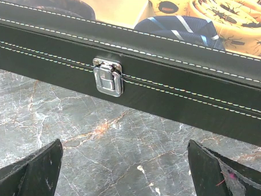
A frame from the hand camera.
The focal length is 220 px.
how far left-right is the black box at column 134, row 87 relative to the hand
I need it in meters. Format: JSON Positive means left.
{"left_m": -0.009}

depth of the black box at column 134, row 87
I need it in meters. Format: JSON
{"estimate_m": 0.205}

